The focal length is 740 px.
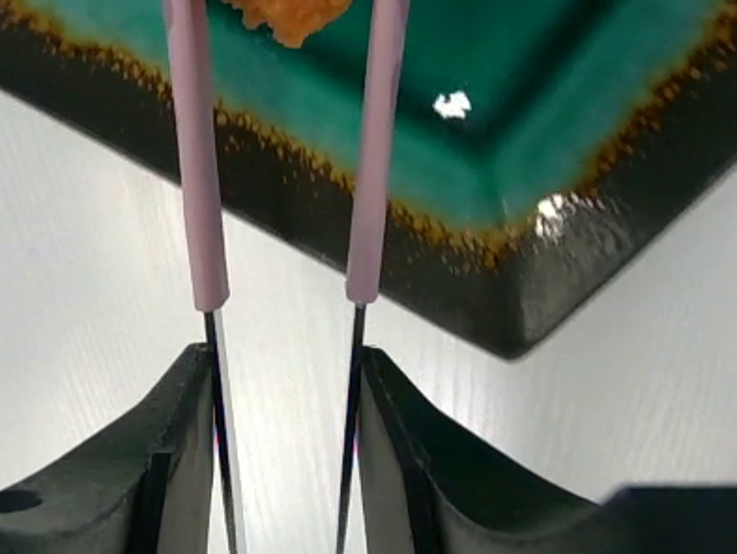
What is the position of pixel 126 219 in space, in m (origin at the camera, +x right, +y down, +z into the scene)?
(-0.077, -0.018, 0.227)

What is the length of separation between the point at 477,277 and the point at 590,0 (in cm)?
7.6

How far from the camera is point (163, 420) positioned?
10.0 cm

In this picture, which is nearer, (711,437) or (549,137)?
(549,137)

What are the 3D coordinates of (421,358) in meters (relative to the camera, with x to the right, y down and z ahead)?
(0.017, 0.027, 0.248)

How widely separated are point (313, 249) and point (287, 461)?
117 millimetres

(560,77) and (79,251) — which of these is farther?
(79,251)

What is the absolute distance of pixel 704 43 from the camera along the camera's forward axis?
167 millimetres

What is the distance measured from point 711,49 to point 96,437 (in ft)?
0.494

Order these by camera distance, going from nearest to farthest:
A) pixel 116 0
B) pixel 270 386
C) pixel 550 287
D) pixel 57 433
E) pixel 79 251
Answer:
pixel 116 0 < pixel 550 287 < pixel 79 251 < pixel 270 386 < pixel 57 433

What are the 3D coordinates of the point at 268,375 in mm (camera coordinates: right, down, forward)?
(-36, 35, 260)

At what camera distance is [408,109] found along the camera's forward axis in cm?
18.7

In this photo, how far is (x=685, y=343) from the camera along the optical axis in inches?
9.18

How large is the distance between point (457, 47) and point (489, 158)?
3.0 cm

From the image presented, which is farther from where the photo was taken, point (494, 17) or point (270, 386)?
point (270, 386)

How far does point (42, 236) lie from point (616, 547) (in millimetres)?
232

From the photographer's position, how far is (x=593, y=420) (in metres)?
0.256

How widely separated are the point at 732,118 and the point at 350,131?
0.289 feet

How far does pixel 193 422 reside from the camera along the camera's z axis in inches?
3.98

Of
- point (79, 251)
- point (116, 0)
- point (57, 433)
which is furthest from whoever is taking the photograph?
point (57, 433)

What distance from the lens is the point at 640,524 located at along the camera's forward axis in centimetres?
3.5

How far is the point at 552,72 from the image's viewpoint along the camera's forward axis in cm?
17.9

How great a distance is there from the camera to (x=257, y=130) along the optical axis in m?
0.188
